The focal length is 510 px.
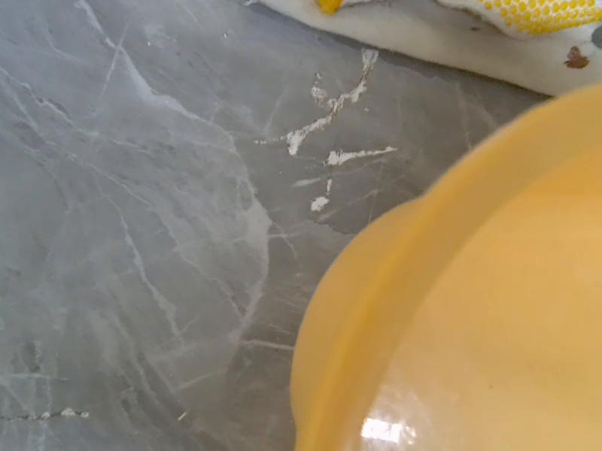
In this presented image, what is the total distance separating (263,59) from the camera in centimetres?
21.5

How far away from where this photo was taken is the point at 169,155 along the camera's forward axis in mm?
196

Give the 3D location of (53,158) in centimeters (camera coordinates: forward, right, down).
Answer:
(19.0, -9.2, -2.2)

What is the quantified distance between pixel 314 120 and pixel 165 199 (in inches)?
2.62

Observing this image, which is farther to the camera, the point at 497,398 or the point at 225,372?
the point at 225,372

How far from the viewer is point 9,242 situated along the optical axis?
0.584ft

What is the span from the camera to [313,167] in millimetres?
202

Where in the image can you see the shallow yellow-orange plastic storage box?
(550,280)

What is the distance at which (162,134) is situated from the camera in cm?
19.9

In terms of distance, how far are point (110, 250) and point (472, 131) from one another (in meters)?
0.151

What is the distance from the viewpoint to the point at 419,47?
0.730ft

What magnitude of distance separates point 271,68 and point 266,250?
7.3 cm

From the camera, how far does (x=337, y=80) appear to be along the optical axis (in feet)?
0.710

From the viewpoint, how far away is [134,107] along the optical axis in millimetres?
201

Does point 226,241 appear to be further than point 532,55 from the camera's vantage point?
No

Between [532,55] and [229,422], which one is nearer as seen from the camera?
[229,422]

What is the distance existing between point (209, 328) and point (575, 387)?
0.116 m

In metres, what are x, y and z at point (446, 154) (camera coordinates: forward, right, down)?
(0.211, 0.059, -0.026)
